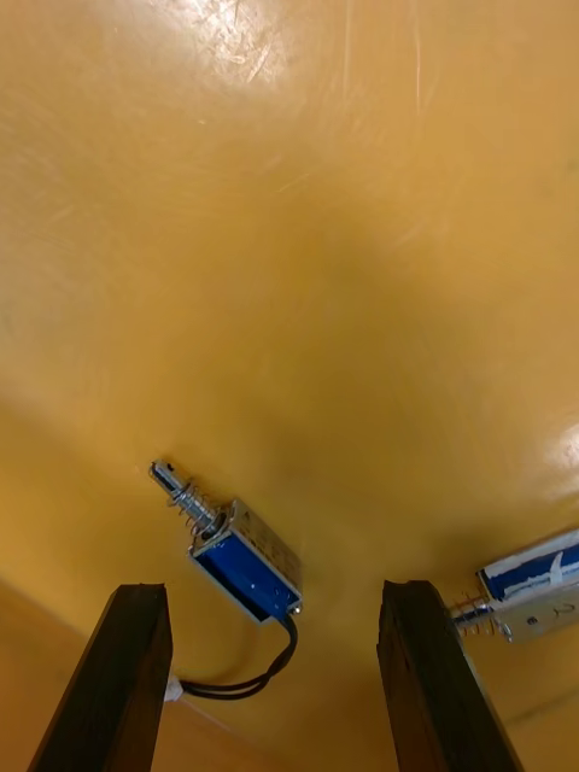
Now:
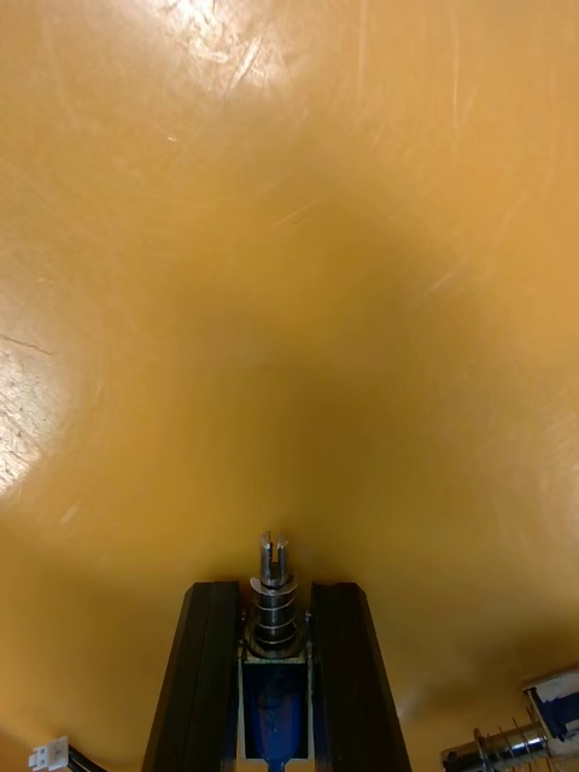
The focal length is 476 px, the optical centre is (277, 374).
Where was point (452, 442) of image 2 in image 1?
[418, 365]
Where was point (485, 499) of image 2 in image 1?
[444, 413]
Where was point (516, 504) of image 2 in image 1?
[469, 417]
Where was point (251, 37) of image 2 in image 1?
[263, 45]
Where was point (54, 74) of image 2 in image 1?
[112, 71]
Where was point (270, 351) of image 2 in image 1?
[275, 290]
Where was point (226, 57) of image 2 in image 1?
[243, 59]
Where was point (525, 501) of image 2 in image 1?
[475, 414]
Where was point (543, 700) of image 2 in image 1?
[489, 576]
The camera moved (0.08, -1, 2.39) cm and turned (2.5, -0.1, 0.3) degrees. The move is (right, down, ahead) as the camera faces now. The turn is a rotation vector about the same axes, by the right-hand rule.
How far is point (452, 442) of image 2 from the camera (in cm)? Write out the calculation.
Same point in image 1: (418, 365)
Lens distortion: small
With the camera's turn undone = (418, 365) rotated by (-2.5, 0.1, -0.3) degrees = (419, 385)
Disparity in y = 385 - 442 = -57 px
Pixels from centre = 385 - 374 = 11 px
Depth = (focal length * move down - pixels from centre * move ahead) / disparity = (476 * (-1) - 11 * 2.39) / (-57) = (-476 - 26.29) / (-57) = -502.29 / (-57) = 8.8 cm
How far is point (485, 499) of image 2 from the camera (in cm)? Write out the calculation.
Same point in image 1: (444, 413)
Lens distortion: small
With the camera's turn undone = (444, 413) rotated by (-2.5, 0.1, -0.3) degrees = (446, 433)
Disparity in y = 433 - 499 = -66 px
Pixels from centre = 433 - 374 = 59 px
Depth = (focal length * move down - pixels from centre * move ahead) / disparity = (476 * (-1) - 59 * 2.39) / (-66) = (-476 - 141.01) / (-66) = -617.01 / (-66) = 9.3 cm
